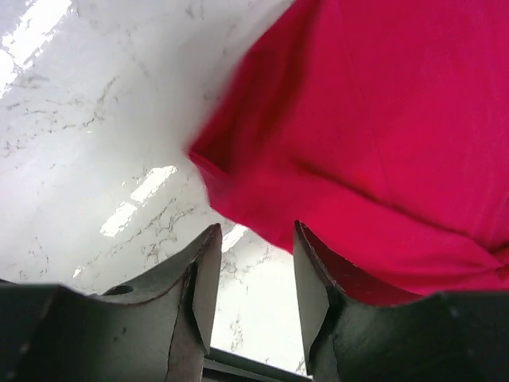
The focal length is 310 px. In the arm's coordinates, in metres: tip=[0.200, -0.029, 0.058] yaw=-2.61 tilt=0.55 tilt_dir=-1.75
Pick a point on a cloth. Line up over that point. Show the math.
Cloth: pixel (359, 125)
Going straight down, the gripper lands at: (228, 192)
Error right in the picture ~ 0.092 m
Error up in the picture ~ 0.030 m
Picture right, in the arm's axes = (cos(yaw), sin(yaw)) = (cos(-2.61), sin(-2.61)) = (-0.862, -0.507)
Picture up, in the arm's axes = (-sin(yaw), cos(yaw)) = (0.507, -0.862)
Move = error right * picture right + error up * picture up = 0.092 * (-0.862, -0.507) + 0.030 * (0.507, -0.862) = (-0.064, -0.073) m
Target = tip + move = (0.200, -0.029) + (-0.064, -0.073) = (0.136, -0.102) m
Distance to move = sqrt((-0.064)**2 + (-0.073)**2) = 0.097 m
Already lined up (within 0.02 m)? 0.097 >= 0.02, so no
